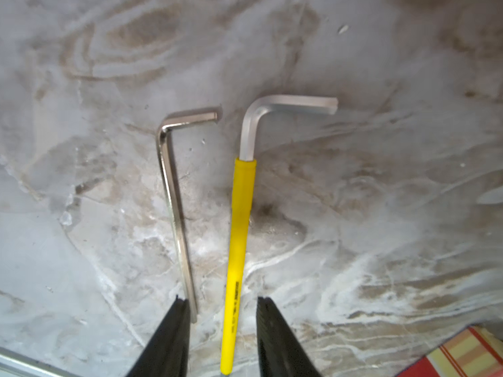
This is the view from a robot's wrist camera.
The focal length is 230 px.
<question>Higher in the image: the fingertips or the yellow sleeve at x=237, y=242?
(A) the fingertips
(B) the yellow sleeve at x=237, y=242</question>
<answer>B</answer>
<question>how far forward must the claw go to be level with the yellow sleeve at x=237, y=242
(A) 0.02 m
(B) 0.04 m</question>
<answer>A</answer>
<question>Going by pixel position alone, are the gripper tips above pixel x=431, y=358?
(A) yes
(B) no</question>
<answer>A</answer>
